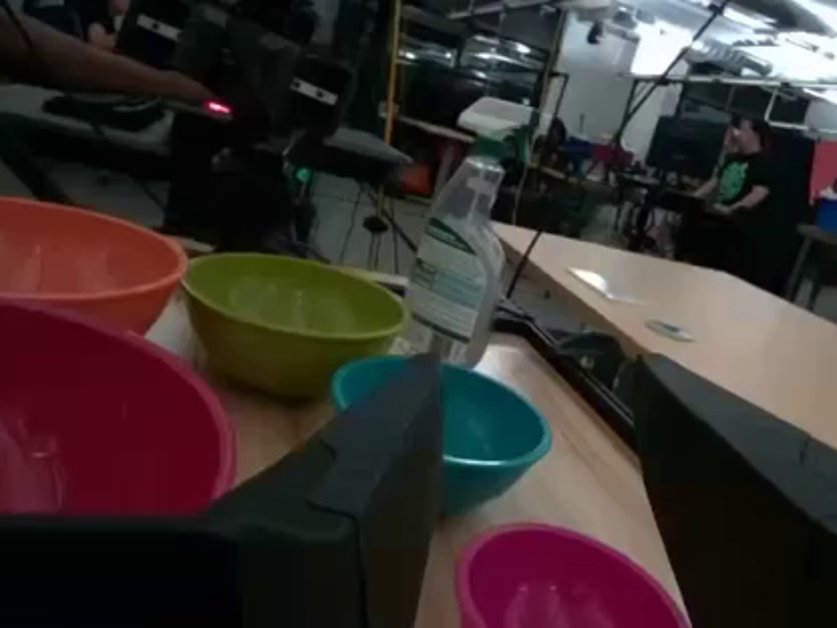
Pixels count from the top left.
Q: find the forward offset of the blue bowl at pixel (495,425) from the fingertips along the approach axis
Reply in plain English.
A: 310 mm ahead.
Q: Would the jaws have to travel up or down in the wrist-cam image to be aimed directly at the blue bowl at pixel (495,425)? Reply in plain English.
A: Needs to go down.
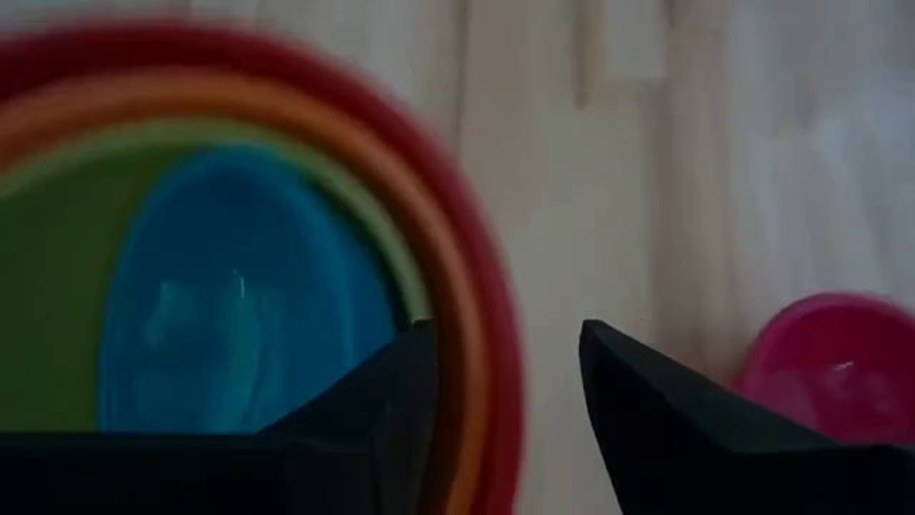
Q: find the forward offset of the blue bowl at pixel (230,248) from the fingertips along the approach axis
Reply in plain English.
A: 77 mm ahead.
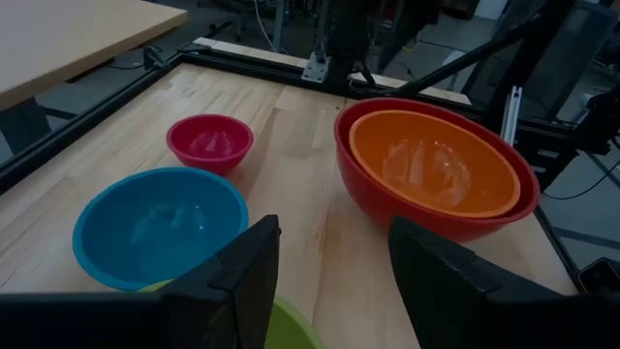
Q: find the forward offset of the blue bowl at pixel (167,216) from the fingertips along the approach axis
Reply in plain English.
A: 228 mm ahead.
